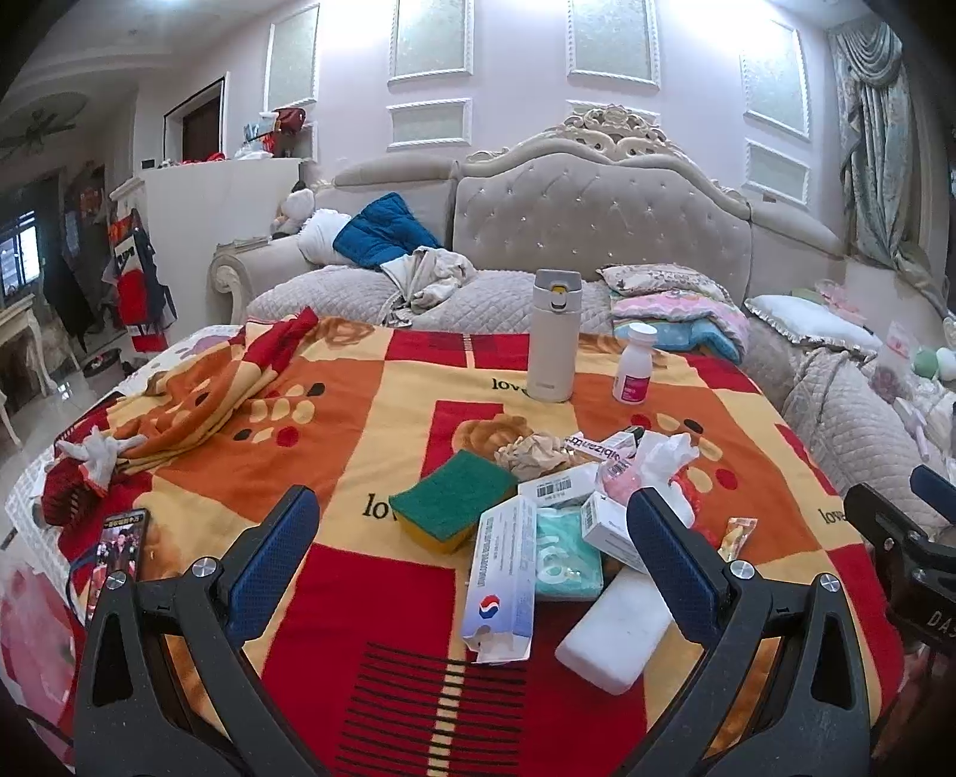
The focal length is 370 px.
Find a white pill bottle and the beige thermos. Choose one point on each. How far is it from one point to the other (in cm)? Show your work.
White pill bottle: at (633, 371), depth ≈ 45.8 cm
Beige thermos: at (552, 350), depth ≈ 44.8 cm
Gap in the image plane ≈ 11.7 cm
Depth gap = 45.8 − 44.8 = 1.0 cm
Total distance = √(gap in the image plane² + depth gap²) = √(11.7² + 1.0²) = 11.7 cm
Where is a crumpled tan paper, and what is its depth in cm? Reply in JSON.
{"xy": [531, 453], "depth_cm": 31.3}
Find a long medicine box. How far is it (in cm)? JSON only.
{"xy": [500, 570], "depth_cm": 23.1}
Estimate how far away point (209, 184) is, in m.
1.161
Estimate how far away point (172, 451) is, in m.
0.344
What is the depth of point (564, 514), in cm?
27.1
